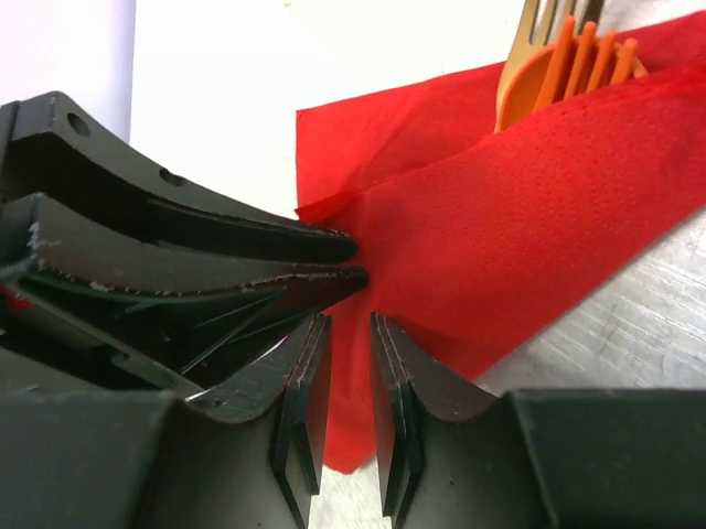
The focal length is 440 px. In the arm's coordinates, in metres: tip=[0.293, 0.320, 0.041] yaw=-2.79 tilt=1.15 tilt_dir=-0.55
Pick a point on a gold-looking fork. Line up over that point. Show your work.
Gold-looking fork: pixel (525, 44)
Going straight down, the gripper lands at: (399, 309)
Gap right in the picture: about 0.050 m
Gap up in the picture: about 0.082 m
Picture right, in the arm's axes = (cos(yaw), sin(yaw)) = (cos(-2.79), sin(-2.79)) = (-0.939, -0.344)
Picture up, in the arm's axes = (-sin(yaw), cos(yaw)) = (0.344, -0.939)
Move = gap right * picture right + gap up * picture up = 0.050 * (-0.939, -0.344) + 0.082 * (0.344, -0.939) = (-0.019, -0.094) m
Goal = tip + move = (0.293, 0.320) + (-0.019, -0.094) = (0.274, 0.226) m
Length of the move = sqrt((-0.019)^2 + (-0.094)^2) = 0.096 m
Lined up already (within 0.02 m)? 0.096 >= 0.02, so no
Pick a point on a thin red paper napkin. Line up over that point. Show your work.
Thin red paper napkin: pixel (487, 231)
Going straight down, the gripper lands at: (399, 309)
Gap right in the picture: about 0.038 m
Gap up in the picture: about 0.030 m
Picture right, in the arm's axes = (cos(yaw), sin(yaw)) = (cos(-2.79), sin(-2.79)) = (-0.939, -0.344)
Picture up, in the arm's axes = (-sin(yaw), cos(yaw)) = (0.344, -0.939)
Move = gap right * picture right + gap up * picture up = 0.038 * (-0.939, -0.344) + 0.030 * (0.344, -0.939) = (-0.025, -0.041) m
Goal = tip + move = (0.293, 0.320) + (-0.025, -0.041) = (0.268, 0.279) m
Length of the move = sqrt((-0.025)^2 + (-0.041)^2) = 0.048 m
Lined up already (within 0.02 m)? 0.048 >= 0.02, so no
